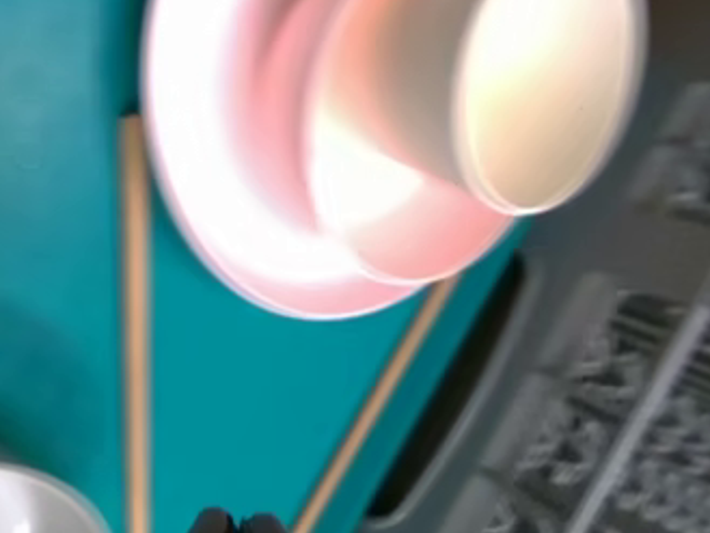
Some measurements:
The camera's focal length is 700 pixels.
The point at column 488, row 376 closer than 20 cm to the lens? -> No
Give me the depth of the point at column 236, row 408. In centimetres, please. Number only. -> 29.0
Let me know the depth of the point at column 437, row 337. In centimetres, please. Number only. -> 35.3
I'd like to know the distance between the point at column 488, row 365 and the point at column 130, row 400. In centimetres, please. Number only. -> 17.6
How far back is the point at column 547, row 383 relative to the point at column 130, row 400, as seen by the camera, in centimetres? Number only. -> 8.2
How far away does the point at column 301, row 307 sit from the point where this was shot, in centimetres? Number only. -> 26.7
Distance of the point at column 488, row 376 relative to the point at column 437, row 337, in centimetres? Number only. -> 3.0
